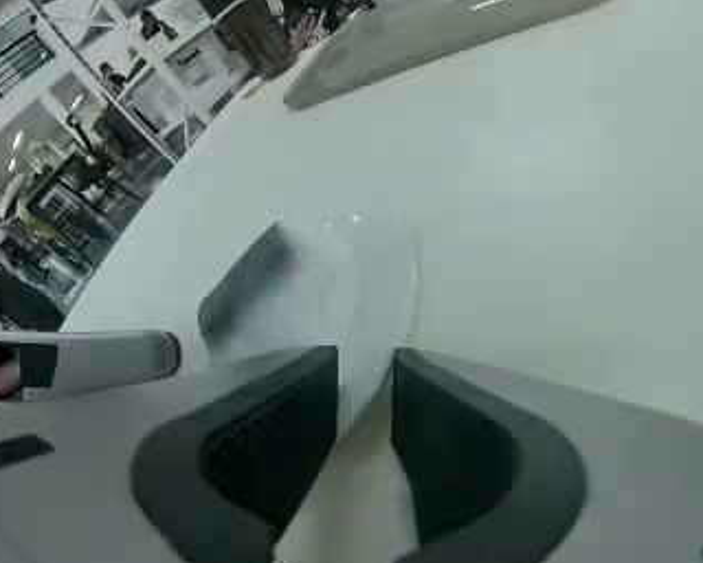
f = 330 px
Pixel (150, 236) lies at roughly 37.0 cm from the camera.
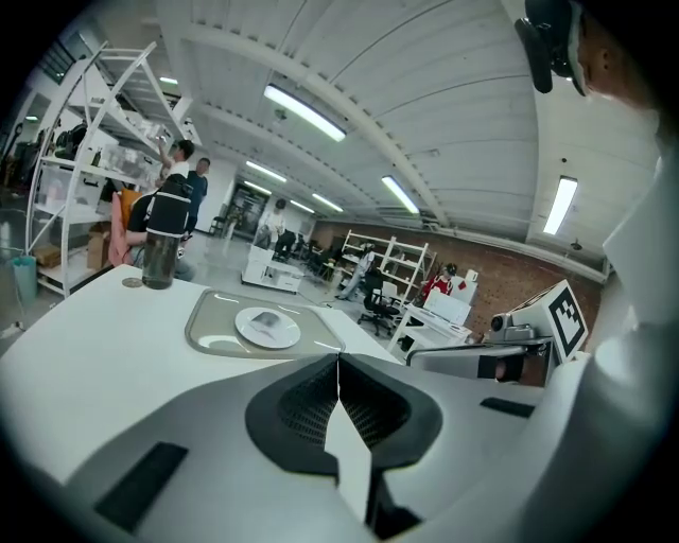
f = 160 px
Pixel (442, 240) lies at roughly 360.8 cm from the camera.
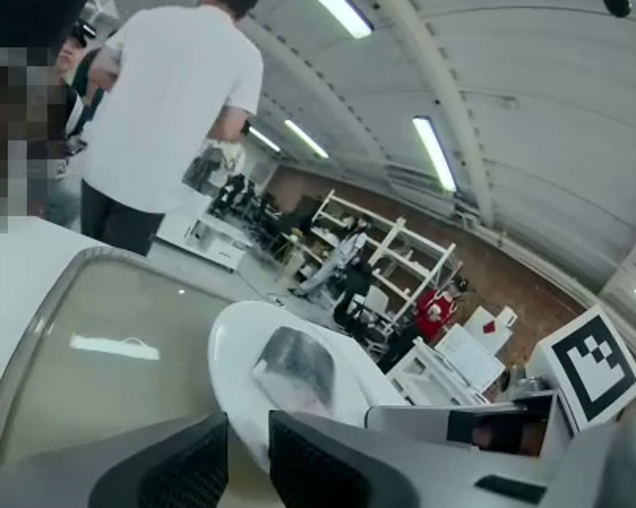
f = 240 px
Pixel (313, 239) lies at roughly 513.9 cm from the camera.
